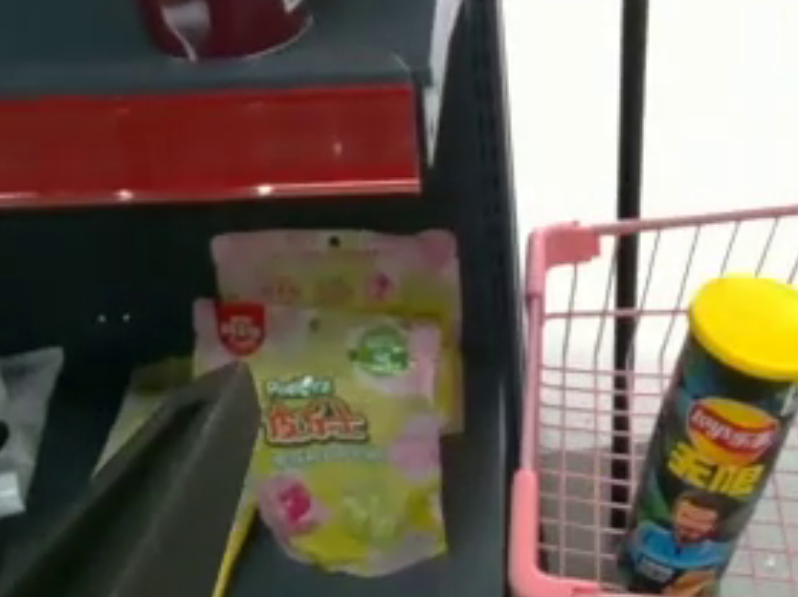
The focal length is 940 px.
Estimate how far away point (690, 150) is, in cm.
204.3
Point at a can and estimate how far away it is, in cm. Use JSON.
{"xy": [759, 342], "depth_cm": 42.8}
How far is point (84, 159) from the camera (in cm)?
37.1
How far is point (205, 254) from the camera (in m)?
0.78
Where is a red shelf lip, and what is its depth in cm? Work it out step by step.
Position in the image: (196, 144)
Opposite edges: (21, 99), (25, 205)
Size in pixels = sqrt((25 - 21)**2 + (205 - 99)**2) = 106 px
Real size ~ 4.0 cm
Depth = focal length * real size / size in pixels = 940 * 4.0 / 106 = 35.5 cm
